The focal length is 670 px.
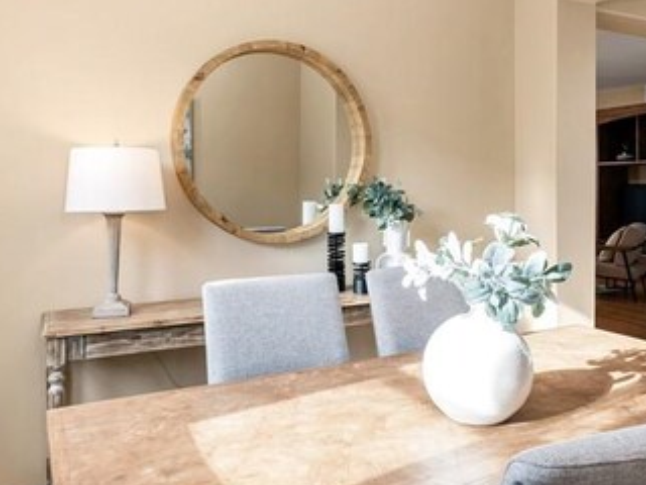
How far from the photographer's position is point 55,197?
9.08 ft

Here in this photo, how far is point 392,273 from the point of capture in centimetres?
231

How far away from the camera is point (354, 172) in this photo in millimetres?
3279

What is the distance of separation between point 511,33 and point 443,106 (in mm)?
649

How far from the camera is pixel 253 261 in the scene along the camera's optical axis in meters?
3.13

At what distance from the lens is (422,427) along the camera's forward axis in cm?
148

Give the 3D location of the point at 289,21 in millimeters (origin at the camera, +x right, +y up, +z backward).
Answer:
(-146, 1035, -3124)

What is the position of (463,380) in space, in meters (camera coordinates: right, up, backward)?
(0.31, -0.30, -1.45)

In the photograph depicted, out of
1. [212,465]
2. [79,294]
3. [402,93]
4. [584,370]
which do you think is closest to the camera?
[212,465]

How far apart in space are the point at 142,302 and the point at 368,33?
1661mm

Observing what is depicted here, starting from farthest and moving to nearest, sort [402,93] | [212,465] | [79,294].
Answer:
[402,93] → [79,294] → [212,465]

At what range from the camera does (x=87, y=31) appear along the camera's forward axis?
2.77m

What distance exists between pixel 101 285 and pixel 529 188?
223 centimetres

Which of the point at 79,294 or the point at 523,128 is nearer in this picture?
the point at 79,294

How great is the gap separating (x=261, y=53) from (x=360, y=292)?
1176mm

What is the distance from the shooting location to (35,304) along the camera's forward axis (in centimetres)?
276

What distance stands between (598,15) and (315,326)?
2.74 metres

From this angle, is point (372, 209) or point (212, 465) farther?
point (372, 209)

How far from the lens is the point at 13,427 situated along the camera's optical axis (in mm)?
2771

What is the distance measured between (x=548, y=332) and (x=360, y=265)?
99 cm

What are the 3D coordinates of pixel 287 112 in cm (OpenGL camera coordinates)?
(-16, 61, -316)

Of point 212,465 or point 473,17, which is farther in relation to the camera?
point 473,17

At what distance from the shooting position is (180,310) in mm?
2735
